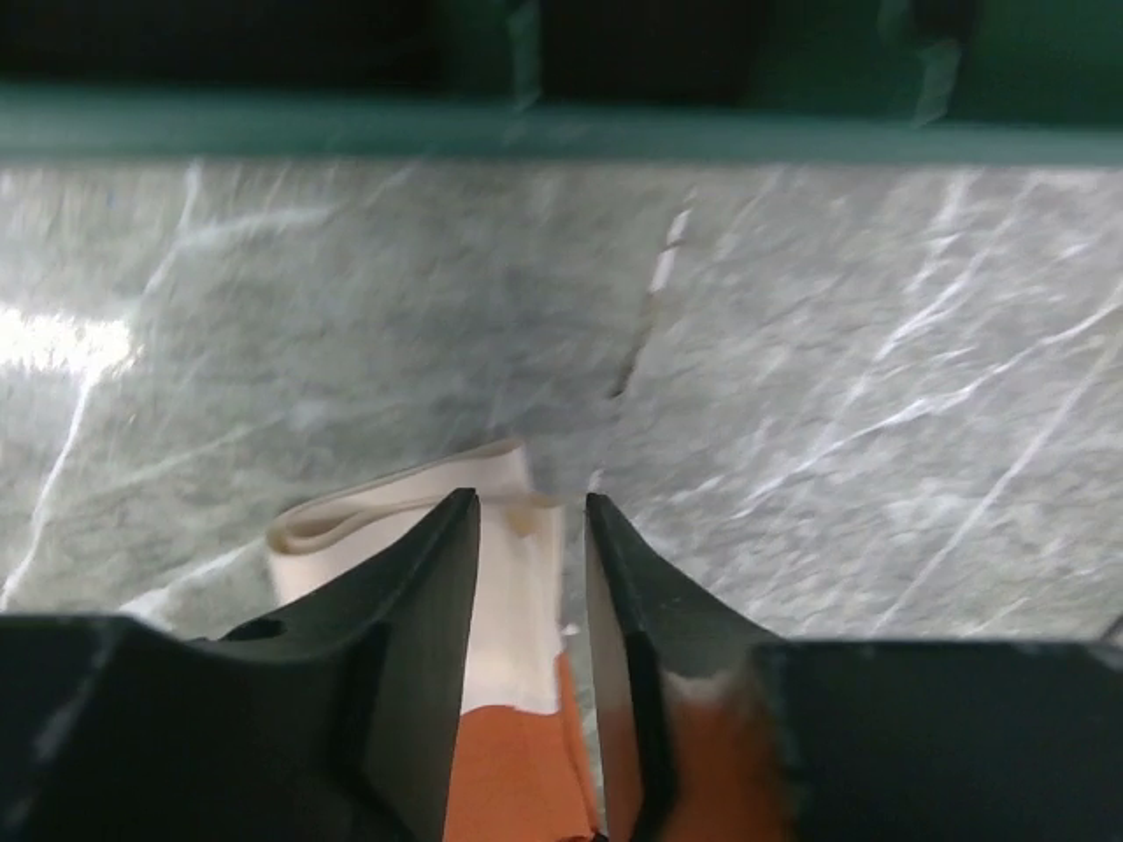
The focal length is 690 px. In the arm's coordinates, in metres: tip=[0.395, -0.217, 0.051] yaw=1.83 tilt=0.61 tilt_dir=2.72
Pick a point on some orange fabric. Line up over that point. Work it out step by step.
Orange fabric: pixel (520, 788)
Where the gripper would land: (480, 438)
Error right in the image: about 0.008 m
Error up in the image: about -0.130 m
Image right, in the arm's axes = (cos(yaw), sin(yaw)) = (cos(1.83), sin(1.83)) = (-0.256, 0.967)
Image up, in the arm's axes = (-sin(yaw), cos(yaw)) = (-0.967, -0.256)
Move = error right * image right + error up * image up = 0.008 * (-0.256, 0.967) + (-0.130) * (-0.967, -0.256) = (0.124, 0.041) m
Target = tip + move = (0.395, -0.217) + (0.124, 0.041) = (0.519, -0.176) m
Distance to move = sqrt(0.124^2 + 0.041^2) = 0.131 m
Already lined up (within 0.02 m)? 0.131 >= 0.02, so no
